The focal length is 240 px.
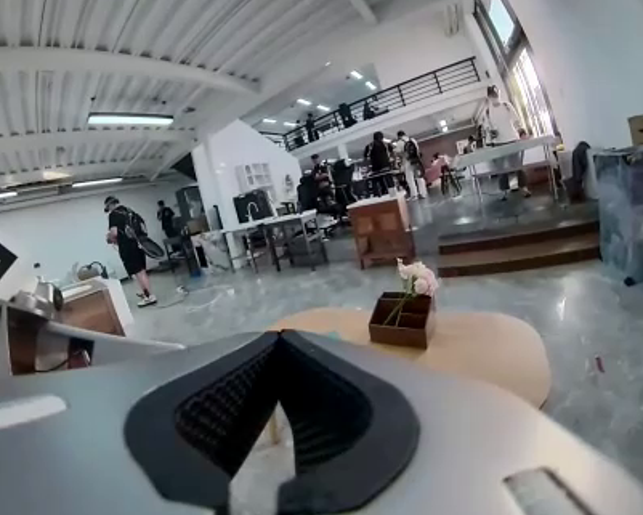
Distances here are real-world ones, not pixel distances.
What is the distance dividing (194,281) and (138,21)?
3832mm

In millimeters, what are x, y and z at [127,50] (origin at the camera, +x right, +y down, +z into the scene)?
(-1805, -1920, 1288)

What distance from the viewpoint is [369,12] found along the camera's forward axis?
5.456 ft

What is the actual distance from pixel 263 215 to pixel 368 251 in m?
2.048

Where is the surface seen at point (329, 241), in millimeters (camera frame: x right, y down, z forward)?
(119, -228, 3501)

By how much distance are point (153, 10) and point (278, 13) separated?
1202mm

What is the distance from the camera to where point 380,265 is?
2.864m

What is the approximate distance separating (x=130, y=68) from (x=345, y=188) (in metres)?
3.157

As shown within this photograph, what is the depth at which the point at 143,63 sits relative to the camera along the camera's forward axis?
148.6 cm

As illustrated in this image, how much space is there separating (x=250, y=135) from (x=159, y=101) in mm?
2214

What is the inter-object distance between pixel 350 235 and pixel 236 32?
297.1 centimetres

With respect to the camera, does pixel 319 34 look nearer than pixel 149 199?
Yes

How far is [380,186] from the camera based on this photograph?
4.070m

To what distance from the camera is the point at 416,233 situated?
2.844m

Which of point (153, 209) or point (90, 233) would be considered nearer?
point (90, 233)

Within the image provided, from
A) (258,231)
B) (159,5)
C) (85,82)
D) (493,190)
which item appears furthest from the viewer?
(258,231)

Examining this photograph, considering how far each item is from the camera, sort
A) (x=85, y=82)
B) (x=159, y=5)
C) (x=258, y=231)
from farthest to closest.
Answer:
(x=258, y=231) > (x=85, y=82) > (x=159, y=5)

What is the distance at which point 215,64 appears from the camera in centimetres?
211.7

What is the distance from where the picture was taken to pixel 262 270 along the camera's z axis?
3.879 m

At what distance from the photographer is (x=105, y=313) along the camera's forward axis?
3.872 ft

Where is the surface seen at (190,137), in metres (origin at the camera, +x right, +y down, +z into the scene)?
(-2.429, -2.204, 3.674)

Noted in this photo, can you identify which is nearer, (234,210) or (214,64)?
(214,64)

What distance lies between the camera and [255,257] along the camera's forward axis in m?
4.101
